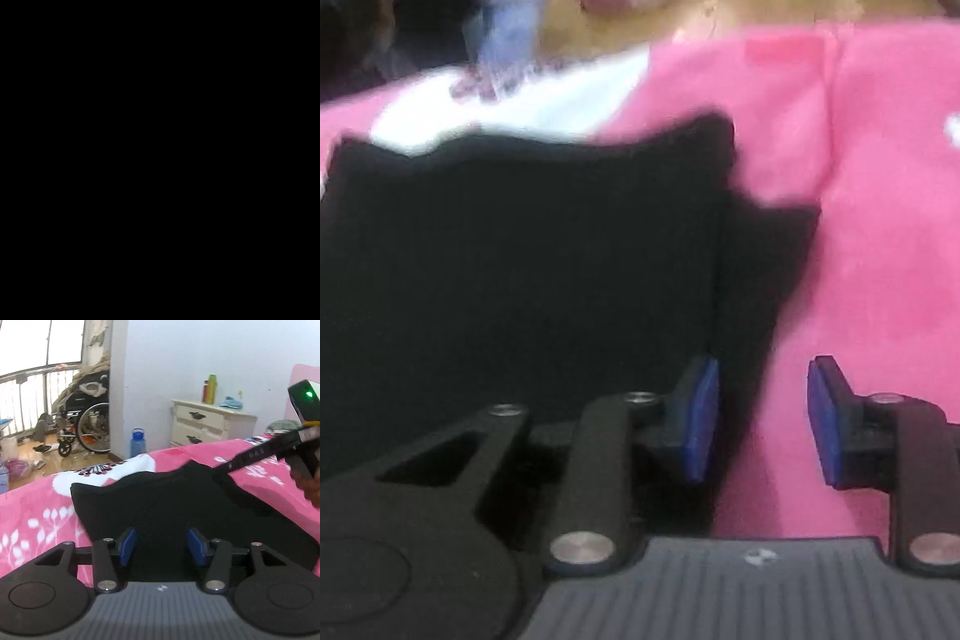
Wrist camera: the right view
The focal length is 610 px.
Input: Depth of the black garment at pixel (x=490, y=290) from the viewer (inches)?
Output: It's about 8.9 in away.
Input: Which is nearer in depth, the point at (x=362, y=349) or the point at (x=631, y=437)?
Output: The point at (x=631, y=437) is in front.
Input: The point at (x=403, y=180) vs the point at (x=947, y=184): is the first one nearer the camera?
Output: no
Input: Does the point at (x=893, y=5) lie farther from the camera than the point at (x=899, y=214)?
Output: yes
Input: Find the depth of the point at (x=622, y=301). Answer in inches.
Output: It's roughly 8.1 in from the lens.
